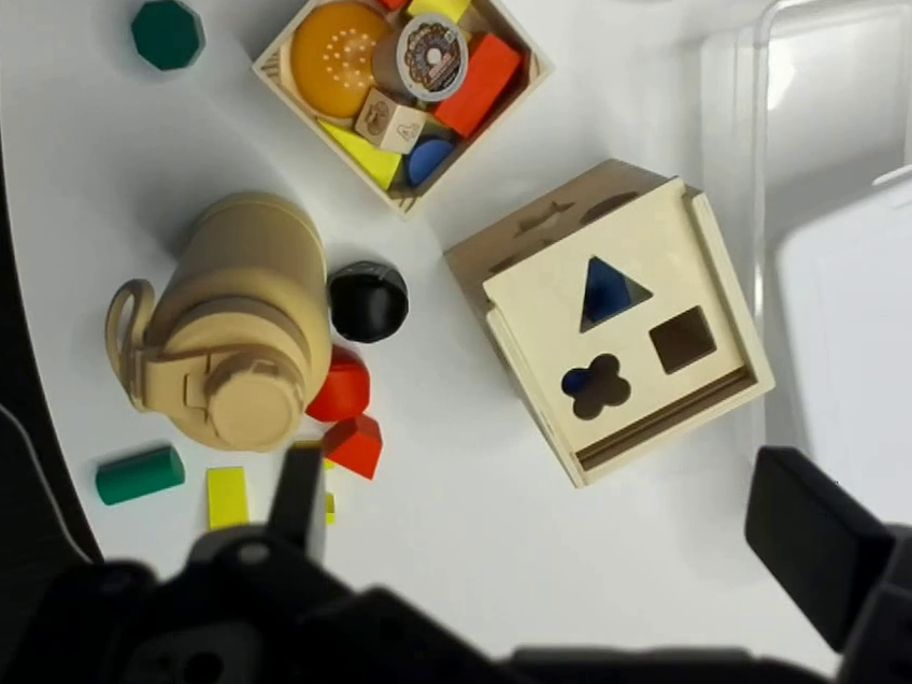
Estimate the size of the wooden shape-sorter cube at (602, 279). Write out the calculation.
Real size ≈ 18.7 cm
Edges: (554, 190), (685, 429)
Size in pixels = √((685 − 554)² + (429 − 190)²) = 273 px
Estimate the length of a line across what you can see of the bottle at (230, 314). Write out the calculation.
Real size ≈ 8.8 cm
Edges: (170, 280), (328, 369)
Size in pixels = √((328 − 170)² + (369 − 280)²) = 181 px
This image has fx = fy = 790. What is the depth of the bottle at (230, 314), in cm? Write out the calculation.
Depth = focal length × real size ÷ size in pixels = 790 × 8.8 ÷ 181 = 38.4 cm
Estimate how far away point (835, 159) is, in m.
0.599
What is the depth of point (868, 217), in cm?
46.5
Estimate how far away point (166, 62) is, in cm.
47.2
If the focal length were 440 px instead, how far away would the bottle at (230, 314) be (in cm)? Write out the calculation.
Depth = focal length × real size ÷ size in pixels = 440 × 8.8 ÷ 181 = 21.4 cm
